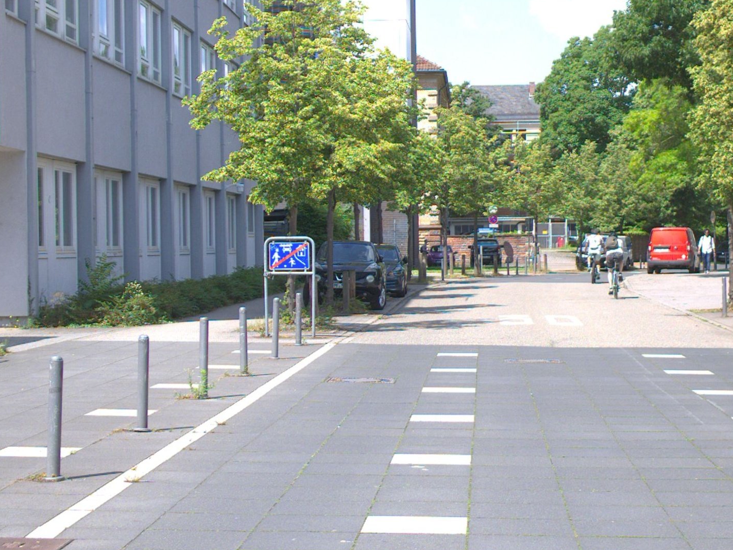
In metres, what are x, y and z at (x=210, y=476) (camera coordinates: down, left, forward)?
(1.33, 1.03, 11.71)

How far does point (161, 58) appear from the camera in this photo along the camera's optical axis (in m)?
43.0

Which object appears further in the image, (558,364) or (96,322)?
(96,322)

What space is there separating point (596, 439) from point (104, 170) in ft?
76.1

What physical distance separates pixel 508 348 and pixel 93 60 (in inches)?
516

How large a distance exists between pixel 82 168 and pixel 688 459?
23.9 m

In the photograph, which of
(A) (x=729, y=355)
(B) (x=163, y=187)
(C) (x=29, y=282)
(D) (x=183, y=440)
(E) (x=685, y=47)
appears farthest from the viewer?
(E) (x=685, y=47)

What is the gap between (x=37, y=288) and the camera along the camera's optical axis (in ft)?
103

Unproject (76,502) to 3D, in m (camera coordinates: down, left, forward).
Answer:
(1.35, 1.72, 10.53)

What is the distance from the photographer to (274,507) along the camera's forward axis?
10.5 m

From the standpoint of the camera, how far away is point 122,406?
1649cm

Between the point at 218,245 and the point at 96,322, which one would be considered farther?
the point at 218,245

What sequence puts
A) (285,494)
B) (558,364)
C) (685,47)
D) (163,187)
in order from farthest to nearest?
(685,47) > (163,187) > (558,364) > (285,494)

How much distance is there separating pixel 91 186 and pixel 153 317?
17.2ft

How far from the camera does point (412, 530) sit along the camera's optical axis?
9.60 metres

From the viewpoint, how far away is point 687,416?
1604 centimetres

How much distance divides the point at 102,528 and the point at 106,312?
73.7 feet

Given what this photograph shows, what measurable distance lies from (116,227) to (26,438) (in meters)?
24.6

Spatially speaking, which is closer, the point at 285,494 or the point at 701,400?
the point at 285,494

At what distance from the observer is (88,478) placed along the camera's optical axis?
11697 mm

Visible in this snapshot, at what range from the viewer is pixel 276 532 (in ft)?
31.3

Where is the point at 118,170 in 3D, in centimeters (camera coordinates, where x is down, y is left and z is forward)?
(-224, 540, 3843)

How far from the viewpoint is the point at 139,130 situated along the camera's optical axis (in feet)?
130
